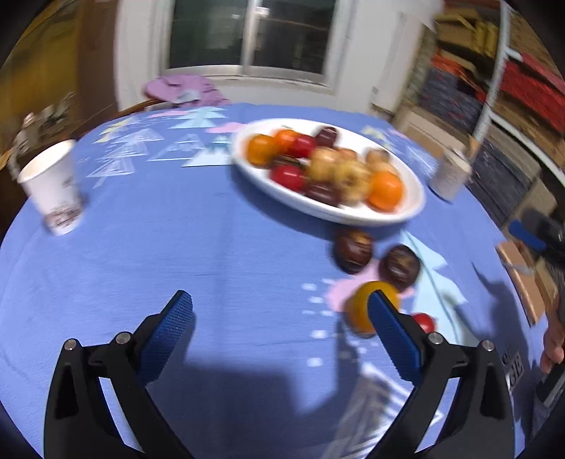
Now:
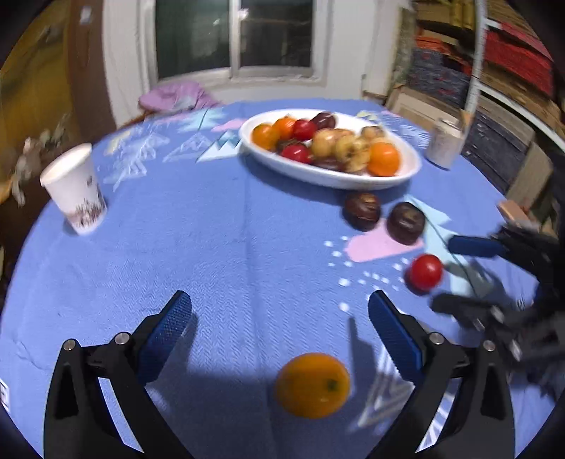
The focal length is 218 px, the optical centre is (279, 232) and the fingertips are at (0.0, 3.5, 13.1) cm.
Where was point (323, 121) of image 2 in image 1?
[325, 139]
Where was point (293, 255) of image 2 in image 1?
[268, 296]
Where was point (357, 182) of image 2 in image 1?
[351, 219]
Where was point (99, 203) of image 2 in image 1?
[77, 204]
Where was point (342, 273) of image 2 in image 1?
[318, 324]
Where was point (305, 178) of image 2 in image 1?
[295, 206]
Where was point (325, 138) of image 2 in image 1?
[324, 159]
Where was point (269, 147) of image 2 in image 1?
[263, 162]
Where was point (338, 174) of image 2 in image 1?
[331, 208]
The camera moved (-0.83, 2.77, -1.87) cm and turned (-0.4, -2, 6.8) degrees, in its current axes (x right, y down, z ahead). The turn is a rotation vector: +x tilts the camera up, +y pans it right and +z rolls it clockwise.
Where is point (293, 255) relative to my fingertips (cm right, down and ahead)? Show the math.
Match in image 1: (268, 296)
Lens distortion: small
Corrected for the turn = (268, 296) rotated by (0.4, 2, -6.8) degrees = (283, 295)
Parallax in y = 295 − 255 = 40 px
Pixels from centre = 295 − 232 = 63 px
Depth = (focal length × move down − pixels from centre × move ahead) / parallax = (218 × 2.77 − 63 × (-1.87)) / 40 = (603.86 − (-117.81)) / 40 = 721.67 / 40 = 18.0 cm
Right of the camera = (x − centre x) × depth / focal length = (293 − 279) × 18.0 / 218 = 1.2 cm
Down from the camera = (y − centre y) × depth / focal length = (255 − 232) × 18.0 / 218 = 1.9 cm
Offset = (right, down, depth) − fingertips = (1.2, 1.9, 18.0) − (0.0, 3.5, 13.1) = (1.2, -1.6, 4.9) cm
Between the fingers? no
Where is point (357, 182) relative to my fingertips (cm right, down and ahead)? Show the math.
Match in image 1: (351, 219)
Lens distortion: too large to triangulate
Estimated depth ≈ 19.5 cm
Right of the camera ≈ 7.5 cm
Down from the camera ≈ -4.8 cm
Offset = (right, down, depth) − fingertips = (7.5, -4.8, 19.5) − (0.0, 3.5, 13.1) = (7.5, -8.3, 6.4) cm
Between the fingers? no
